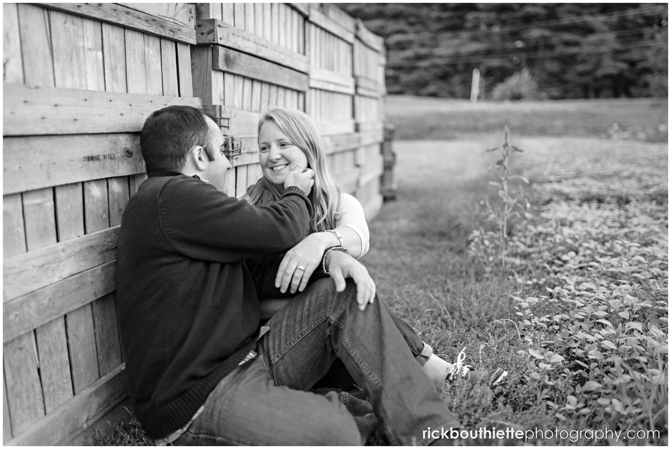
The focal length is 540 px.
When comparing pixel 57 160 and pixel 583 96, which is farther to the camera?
pixel 583 96

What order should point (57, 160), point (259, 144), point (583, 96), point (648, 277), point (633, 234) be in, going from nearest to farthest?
point (57, 160) → point (259, 144) → point (648, 277) → point (633, 234) → point (583, 96)

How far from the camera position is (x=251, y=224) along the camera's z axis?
6.63 ft

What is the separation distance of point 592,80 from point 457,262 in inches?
1577

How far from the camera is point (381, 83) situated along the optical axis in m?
9.54

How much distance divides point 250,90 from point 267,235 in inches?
73.5

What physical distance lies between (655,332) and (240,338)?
77.2 inches

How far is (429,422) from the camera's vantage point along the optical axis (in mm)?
1962

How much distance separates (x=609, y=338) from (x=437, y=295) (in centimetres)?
135

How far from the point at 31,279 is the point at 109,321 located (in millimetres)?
523

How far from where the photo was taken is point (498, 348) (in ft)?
9.64

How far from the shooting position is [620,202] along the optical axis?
6980 millimetres

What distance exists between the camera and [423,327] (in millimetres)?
3363

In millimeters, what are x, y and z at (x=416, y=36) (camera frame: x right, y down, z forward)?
(6609, -15364, 44156)

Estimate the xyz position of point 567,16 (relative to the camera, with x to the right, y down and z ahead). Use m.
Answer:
(17.11, -15.35, 39.78)

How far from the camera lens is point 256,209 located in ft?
6.76

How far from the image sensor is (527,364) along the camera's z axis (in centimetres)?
266

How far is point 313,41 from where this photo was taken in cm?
519

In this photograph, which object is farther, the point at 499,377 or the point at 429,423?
the point at 499,377

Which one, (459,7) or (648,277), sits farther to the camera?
(459,7)

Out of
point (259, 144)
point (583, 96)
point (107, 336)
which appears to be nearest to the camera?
point (107, 336)

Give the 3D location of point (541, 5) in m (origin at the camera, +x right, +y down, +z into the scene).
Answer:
(15.60, -16.58, 40.84)

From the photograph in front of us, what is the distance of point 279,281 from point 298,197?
1.23ft
